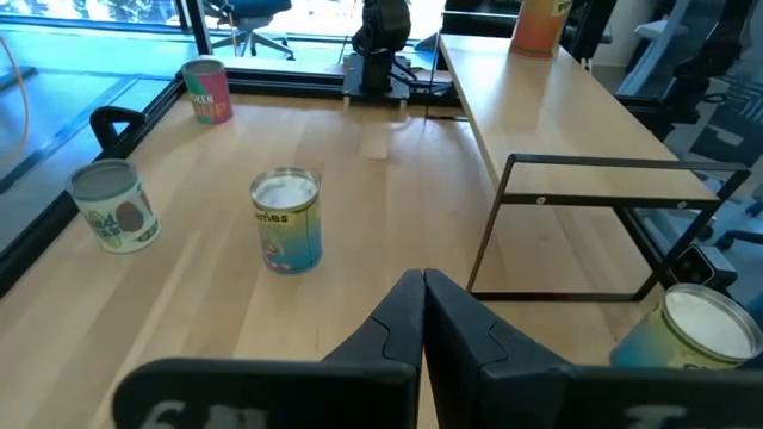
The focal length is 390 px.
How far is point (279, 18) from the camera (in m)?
3.20
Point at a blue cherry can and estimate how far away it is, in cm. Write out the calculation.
Position in the image: (284, 190)
Edge pixels: (283, 167), (288, 273)
Span in the image = √((288 − 283)² + (273 − 167)²) = 106 px
Real span ≈ 11.5 cm
Distance = focal length × real span ÷ span in the image = 390 × 11.5 ÷ 106 = 42.3 cm
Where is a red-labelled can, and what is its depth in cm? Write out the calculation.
Position in the image: (205, 78)
Edge pixels: (200, 59), (219, 123)
Span in the image = √((219 − 200)² + (123 − 59)²) = 67 px
Real span ≈ 10.4 cm
Distance = focal length × real span ÷ span in the image = 390 × 10.4 ÷ 67 = 60.5 cm
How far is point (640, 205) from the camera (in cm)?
33.6
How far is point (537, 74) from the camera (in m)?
0.52
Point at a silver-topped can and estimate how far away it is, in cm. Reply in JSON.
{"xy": [698, 334], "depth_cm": 29.2}
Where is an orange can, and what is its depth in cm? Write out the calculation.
Position in the image: (539, 25)
Edge pixels: (518, 18), (560, 32)
Span in the image = √((560 − 518)² + (32 − 18)²) = 44 px
Real span ≈ 6.5 cm
Distance = focal length × real span ÷ span in the image = 390 × 6.5 ÷ 44 = 57.6 cm
